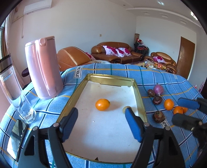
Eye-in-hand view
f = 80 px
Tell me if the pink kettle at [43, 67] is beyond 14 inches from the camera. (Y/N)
N
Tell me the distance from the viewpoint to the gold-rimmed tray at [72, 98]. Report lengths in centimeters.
21.3
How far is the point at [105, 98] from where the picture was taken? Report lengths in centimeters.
27.1
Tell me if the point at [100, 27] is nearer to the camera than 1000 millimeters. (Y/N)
N
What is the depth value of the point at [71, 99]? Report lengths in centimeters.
20.7
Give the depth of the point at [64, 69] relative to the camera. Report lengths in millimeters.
1456
